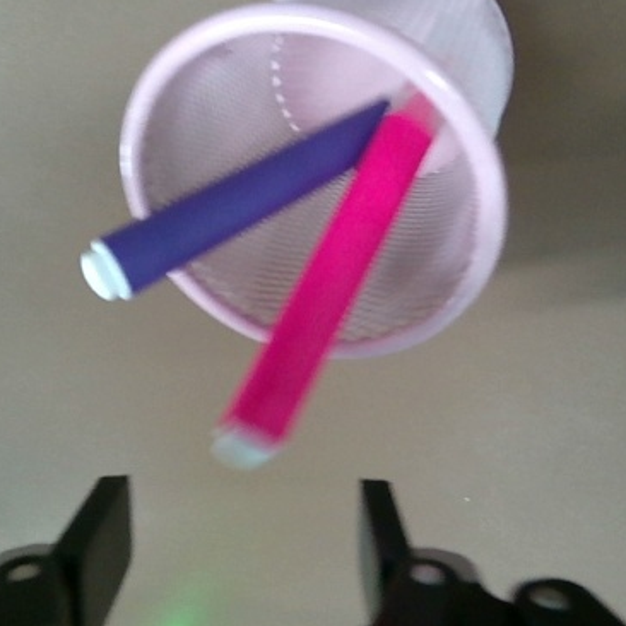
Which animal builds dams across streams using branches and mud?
The beaver
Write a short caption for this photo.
Two markers in a mesh cup
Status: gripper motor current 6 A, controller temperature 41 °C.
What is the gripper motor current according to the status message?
The gripper motor current is 6 A.
how long is the purple pen at <240, 202>
I need it in m.
0.072 m
What's the grasp width for the purple pen at <240, 202>? I need it in m.
0.012 m
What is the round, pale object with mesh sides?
A mesh pen holder
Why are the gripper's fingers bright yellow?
They aren't yellow; they're black.
